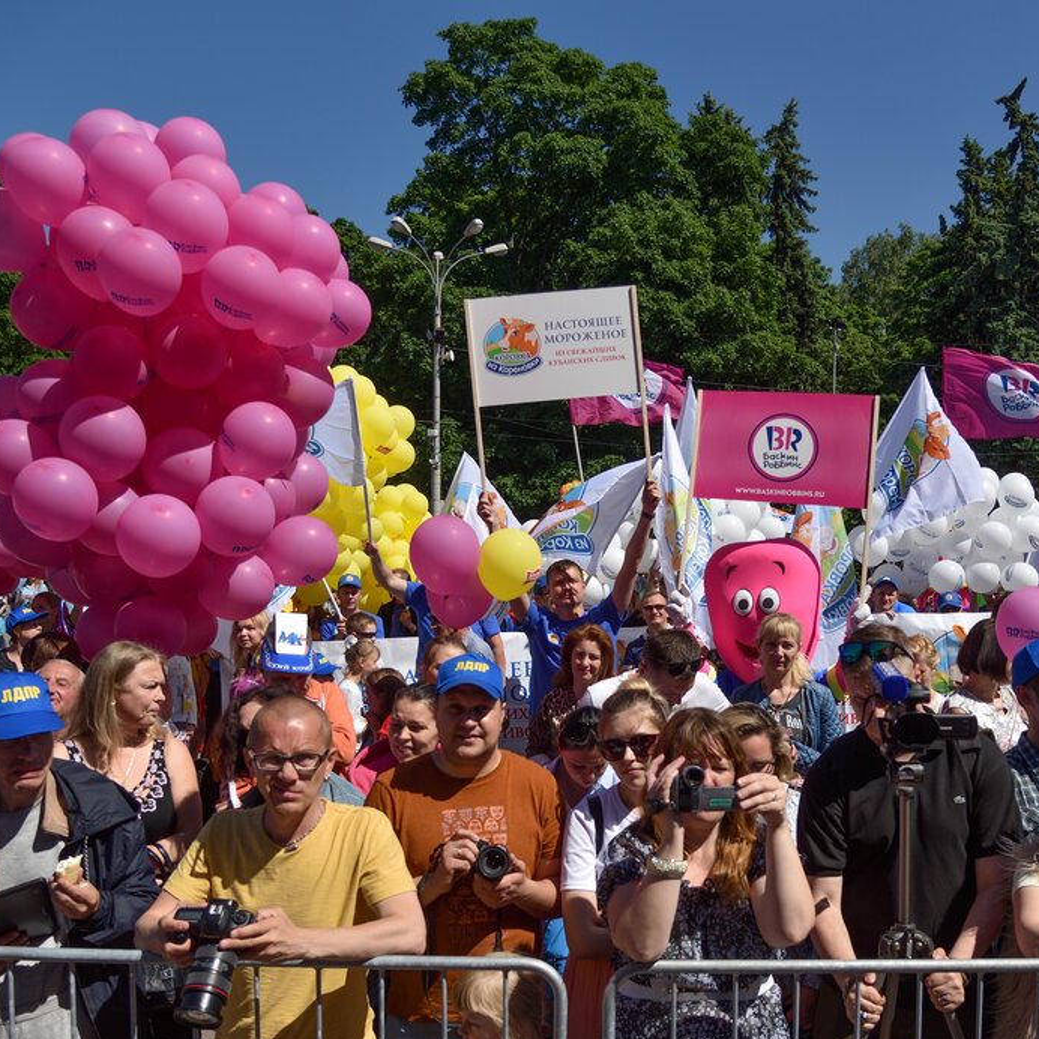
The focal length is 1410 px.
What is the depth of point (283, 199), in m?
7.086
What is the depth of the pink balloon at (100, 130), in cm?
675.4
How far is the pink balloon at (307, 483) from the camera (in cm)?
786.3
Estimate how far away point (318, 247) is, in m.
7.082
